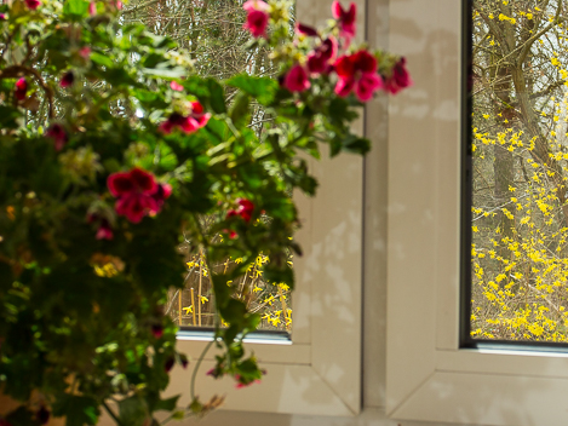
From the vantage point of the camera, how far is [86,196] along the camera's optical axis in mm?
748

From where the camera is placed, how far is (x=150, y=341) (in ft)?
2.71

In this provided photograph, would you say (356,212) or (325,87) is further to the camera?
(356,212)

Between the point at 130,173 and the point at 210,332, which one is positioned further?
the point at 210,332

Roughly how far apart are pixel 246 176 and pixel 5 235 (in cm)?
19

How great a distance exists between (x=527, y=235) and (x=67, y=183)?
22.2 inches

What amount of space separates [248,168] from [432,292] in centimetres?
38

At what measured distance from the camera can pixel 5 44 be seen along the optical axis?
3.19 feet

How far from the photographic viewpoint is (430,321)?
1109 mm

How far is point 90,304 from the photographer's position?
2.51ft

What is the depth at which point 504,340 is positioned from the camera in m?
1.12

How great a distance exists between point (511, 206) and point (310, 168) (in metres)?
0.23

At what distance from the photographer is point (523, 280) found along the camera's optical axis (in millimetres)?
1109

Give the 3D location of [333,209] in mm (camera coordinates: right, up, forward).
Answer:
(58, 4, 1131)

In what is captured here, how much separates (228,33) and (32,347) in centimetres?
53

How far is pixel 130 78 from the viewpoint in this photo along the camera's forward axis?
0.87 m

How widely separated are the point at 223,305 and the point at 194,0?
519 millimetres

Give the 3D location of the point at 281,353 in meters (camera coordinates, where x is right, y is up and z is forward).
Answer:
(0.00, -0.16, 1.16)

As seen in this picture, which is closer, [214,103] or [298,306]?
[214,103]

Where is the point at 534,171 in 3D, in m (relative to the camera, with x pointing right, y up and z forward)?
(0.29, 0.05, 1.09)

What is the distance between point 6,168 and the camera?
2.55ft
